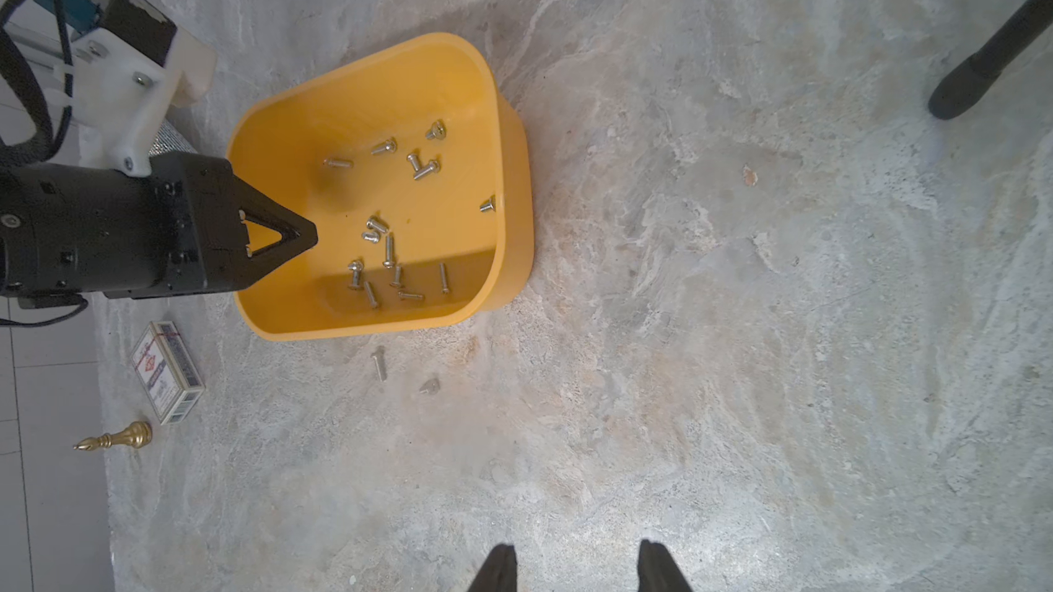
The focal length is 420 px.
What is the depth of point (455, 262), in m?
0.33
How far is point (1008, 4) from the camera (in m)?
0.21
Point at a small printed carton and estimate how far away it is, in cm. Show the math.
Pixel: (166, 372)
Edges: (146, 327), (186, 414)
Size in the image = √((186 - 146)² + (414 - 327)²) = 96 px
Physical size ≈ 10.2 cm
Depth = focal length · physical size / size in the image = 420 · 10.2 / 96 = 44.6 cm
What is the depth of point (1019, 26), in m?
0.17
